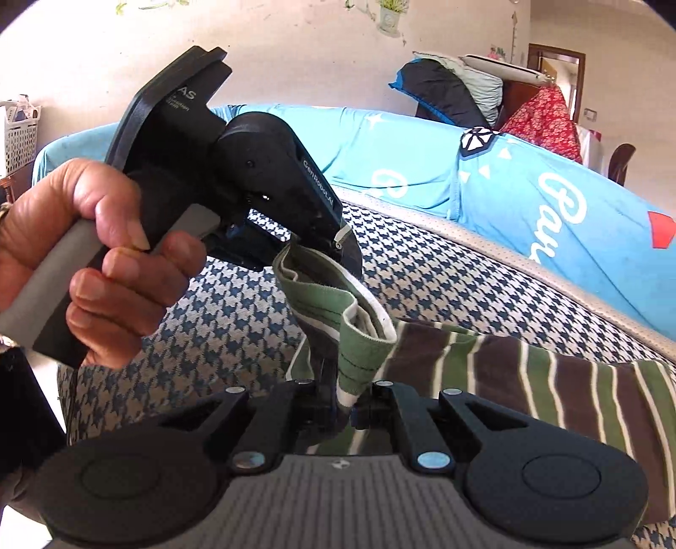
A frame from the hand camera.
- the red floral cloth @ (x=545, y=114) distance from viewpoint: 37.3 inches
- the houndstooth cushion @ (x=444, y=275) depth value: 14.4 inches
- camera range to pixel (x=429, y=405): 3.3 inches
- further back: pixel (x=537, y=410) or pixel (x=550, y=134): pixel (x=550, y=134)
- pixel (x=287, y=50) vs pixel (x=216, y=147) farther: pixel (x=287, y=50)
- farther item, pixel (x=254, y=444) vs pixel (x=193, y=190): pixel (x=193, y=190)
